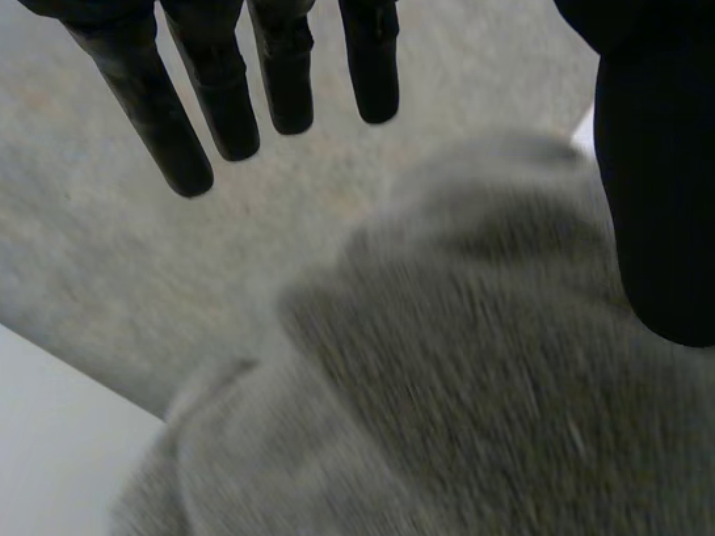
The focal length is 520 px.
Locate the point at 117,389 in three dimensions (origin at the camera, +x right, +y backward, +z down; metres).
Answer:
(-0.213, -0.461, 0.109)

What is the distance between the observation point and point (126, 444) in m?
0.406

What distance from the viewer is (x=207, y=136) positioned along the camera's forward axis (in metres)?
0.469

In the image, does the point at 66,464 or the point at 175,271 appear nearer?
the point at 66,464

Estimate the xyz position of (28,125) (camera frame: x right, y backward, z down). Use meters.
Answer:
(-0.275, -0.444, -0.119)

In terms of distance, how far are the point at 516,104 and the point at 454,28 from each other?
0.317ft

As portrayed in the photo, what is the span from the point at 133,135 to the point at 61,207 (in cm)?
8.7

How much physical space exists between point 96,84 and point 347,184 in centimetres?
23.0

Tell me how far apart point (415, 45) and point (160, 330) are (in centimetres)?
36.0

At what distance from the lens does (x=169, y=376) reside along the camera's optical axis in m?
0.469

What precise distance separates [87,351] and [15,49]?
25.9cm

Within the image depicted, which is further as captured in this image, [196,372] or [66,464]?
[196,372]

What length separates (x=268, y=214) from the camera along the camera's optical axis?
481 millimetres

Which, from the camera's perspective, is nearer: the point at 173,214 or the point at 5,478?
the point at 5,478

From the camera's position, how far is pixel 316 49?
0.485 metres

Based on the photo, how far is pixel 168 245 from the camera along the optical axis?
466mm

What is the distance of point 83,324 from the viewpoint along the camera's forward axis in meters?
0.455

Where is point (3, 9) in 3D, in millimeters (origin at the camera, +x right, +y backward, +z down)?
(-289, -439, -211)

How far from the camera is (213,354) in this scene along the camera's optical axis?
18.71 inches

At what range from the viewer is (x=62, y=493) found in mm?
387

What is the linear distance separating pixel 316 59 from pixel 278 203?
0.139 meters
